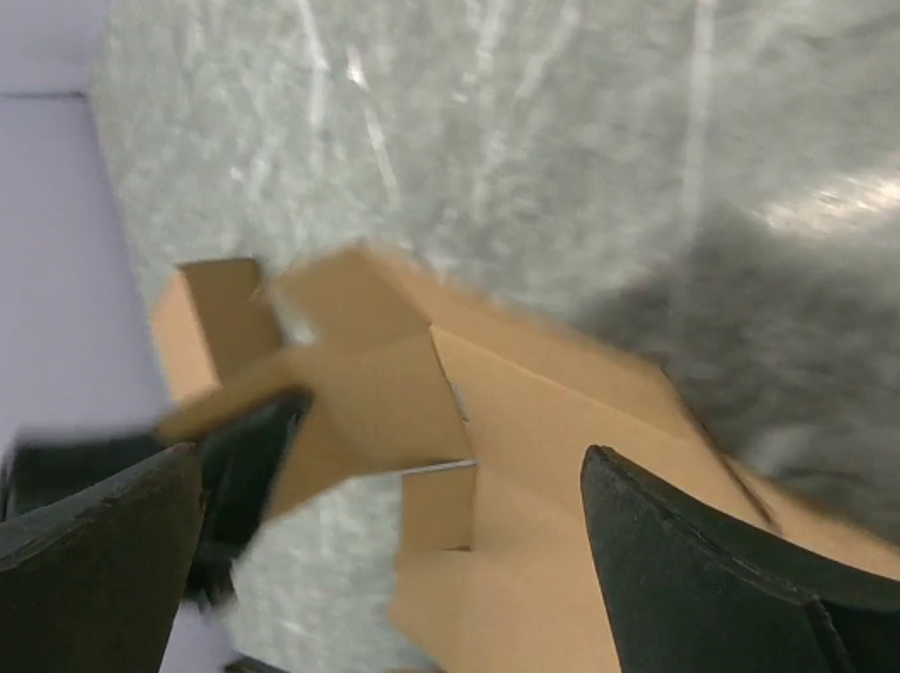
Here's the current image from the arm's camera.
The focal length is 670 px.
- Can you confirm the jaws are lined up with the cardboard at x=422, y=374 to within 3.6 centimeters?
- no
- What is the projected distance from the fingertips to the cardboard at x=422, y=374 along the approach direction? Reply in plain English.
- Moving straight along its axis, the tool tip reaches the level of the cardboard at x=422, y=374 after 9.9 centimeters.
